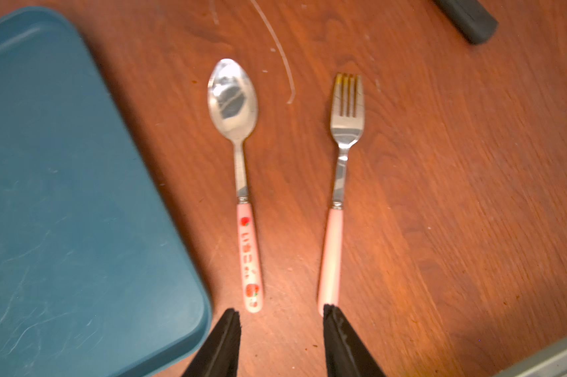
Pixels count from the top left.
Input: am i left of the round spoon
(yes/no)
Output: No.
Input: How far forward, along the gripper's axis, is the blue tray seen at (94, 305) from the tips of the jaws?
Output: 5.8cm.
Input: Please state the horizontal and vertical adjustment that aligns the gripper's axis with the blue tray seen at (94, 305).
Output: 15.2cm to the left and 6.5cm down.
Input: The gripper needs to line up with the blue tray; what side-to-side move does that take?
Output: 15.2cm to the left.
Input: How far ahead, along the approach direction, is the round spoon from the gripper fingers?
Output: 11.7cm.
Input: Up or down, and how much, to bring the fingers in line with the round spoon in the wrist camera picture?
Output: 7.9cm up.
